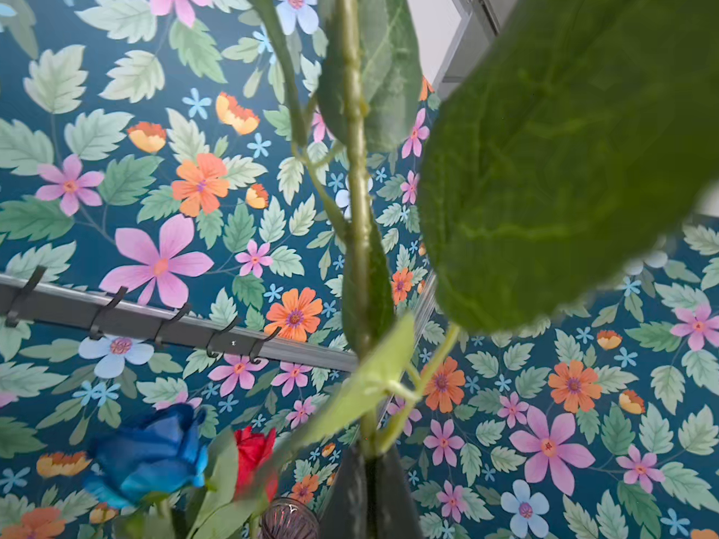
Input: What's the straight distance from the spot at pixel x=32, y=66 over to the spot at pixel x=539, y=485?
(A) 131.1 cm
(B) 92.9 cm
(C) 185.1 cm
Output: B
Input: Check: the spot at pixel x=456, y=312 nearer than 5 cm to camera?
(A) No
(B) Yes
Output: A
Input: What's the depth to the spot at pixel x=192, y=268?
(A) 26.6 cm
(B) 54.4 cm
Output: B
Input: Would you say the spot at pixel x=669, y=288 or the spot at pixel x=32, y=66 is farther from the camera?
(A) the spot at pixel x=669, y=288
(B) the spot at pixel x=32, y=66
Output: A
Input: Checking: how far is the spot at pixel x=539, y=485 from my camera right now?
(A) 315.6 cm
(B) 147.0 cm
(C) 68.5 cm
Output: C
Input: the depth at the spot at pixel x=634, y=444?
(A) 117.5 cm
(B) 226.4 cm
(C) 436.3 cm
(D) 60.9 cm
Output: D
